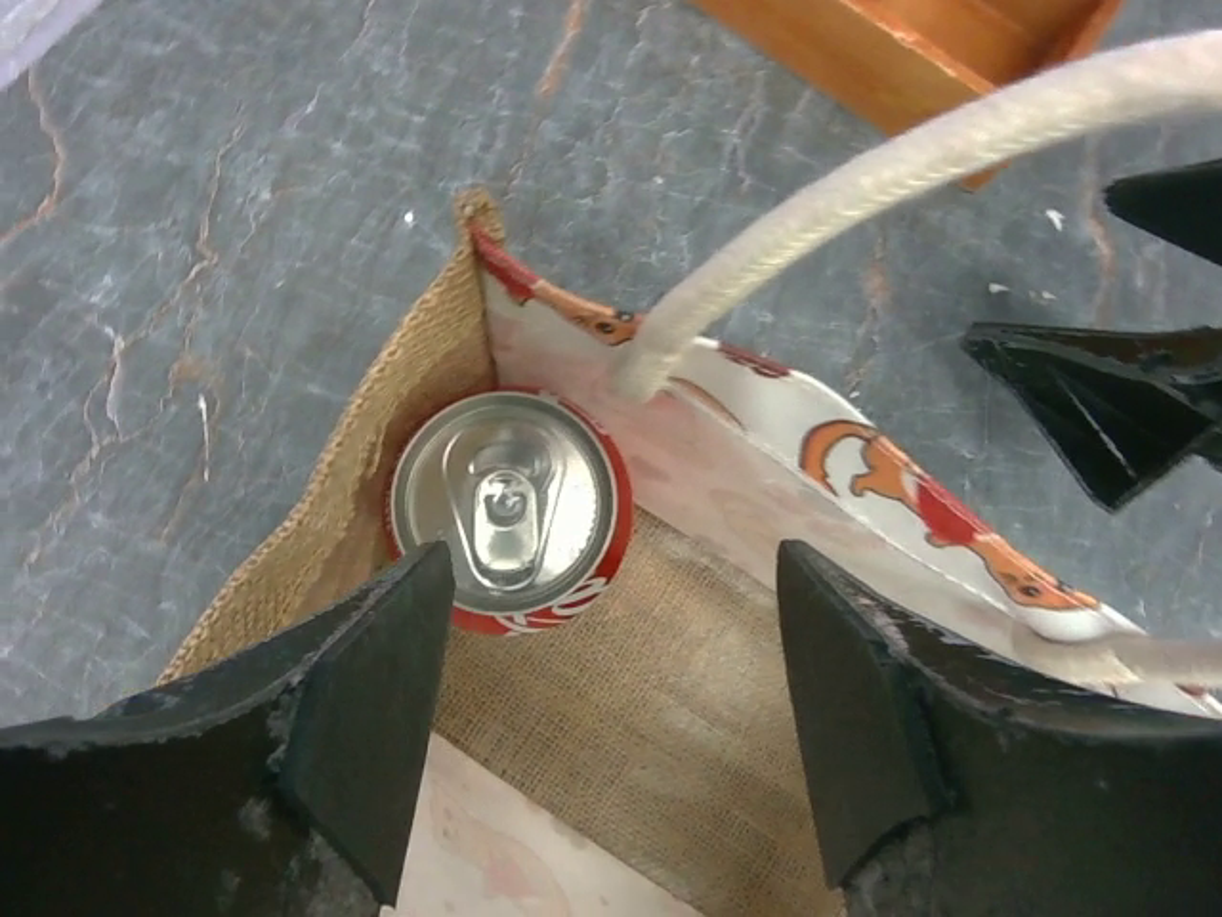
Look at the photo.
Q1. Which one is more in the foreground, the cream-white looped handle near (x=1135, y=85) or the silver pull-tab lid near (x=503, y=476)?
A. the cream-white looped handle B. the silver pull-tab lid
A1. A

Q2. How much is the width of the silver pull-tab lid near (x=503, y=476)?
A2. 2.5 centimeters

